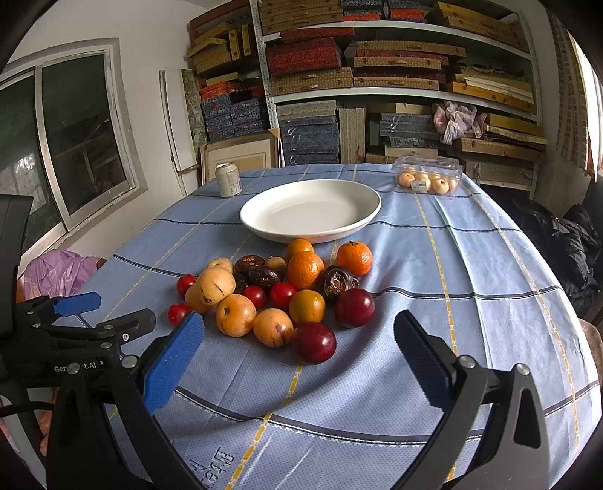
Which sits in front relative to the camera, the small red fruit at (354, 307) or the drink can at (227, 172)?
I'd say the small red fruit.

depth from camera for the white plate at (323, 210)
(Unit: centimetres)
Somewhere near 44.6 cm.

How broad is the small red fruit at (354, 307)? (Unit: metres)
It's about 0.039 m across.

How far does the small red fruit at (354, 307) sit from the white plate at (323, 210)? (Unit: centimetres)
About 27.1 cm.

